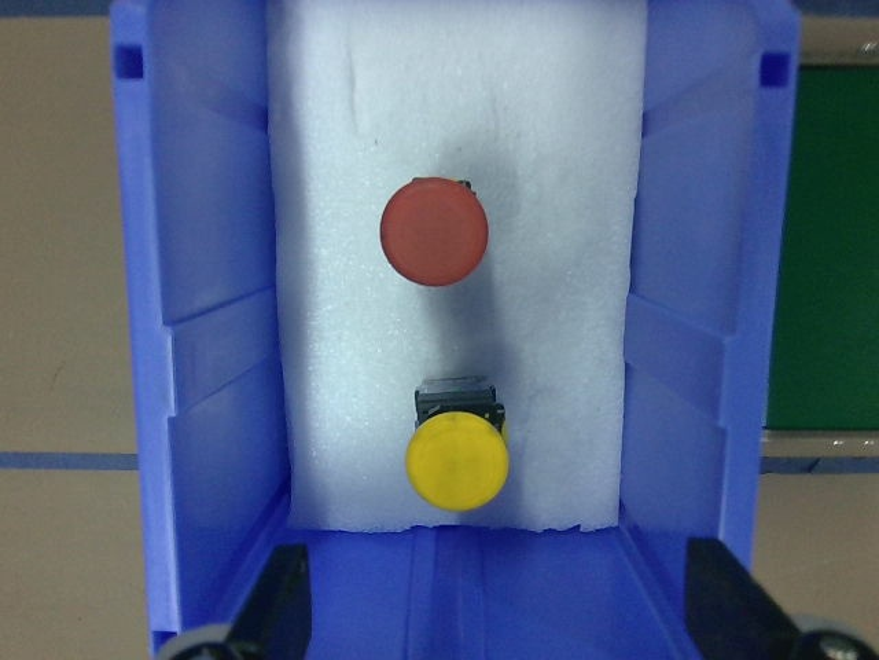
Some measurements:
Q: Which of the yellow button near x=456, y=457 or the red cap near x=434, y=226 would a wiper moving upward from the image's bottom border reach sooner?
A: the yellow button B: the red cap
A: A
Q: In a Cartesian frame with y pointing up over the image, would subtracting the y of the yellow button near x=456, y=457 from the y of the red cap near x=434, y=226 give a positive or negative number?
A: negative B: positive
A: B
